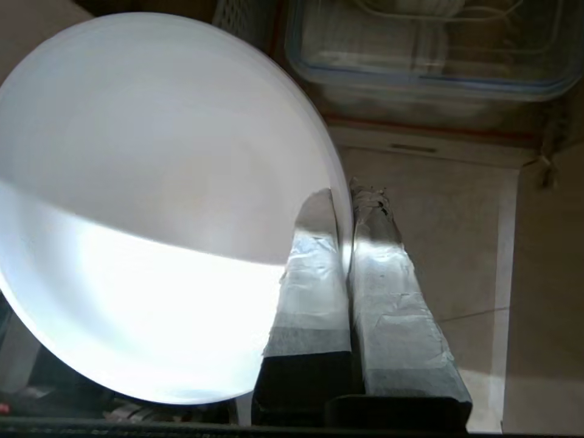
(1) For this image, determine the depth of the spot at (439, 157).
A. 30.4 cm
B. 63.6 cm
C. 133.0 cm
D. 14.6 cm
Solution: B
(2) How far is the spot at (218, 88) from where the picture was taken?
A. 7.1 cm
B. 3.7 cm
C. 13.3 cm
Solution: C
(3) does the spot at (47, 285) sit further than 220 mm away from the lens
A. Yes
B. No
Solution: B
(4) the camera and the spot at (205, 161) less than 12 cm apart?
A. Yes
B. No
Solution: B
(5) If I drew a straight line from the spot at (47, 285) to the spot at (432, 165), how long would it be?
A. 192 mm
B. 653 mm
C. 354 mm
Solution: B
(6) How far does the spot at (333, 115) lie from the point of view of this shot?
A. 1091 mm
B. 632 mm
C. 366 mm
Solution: B
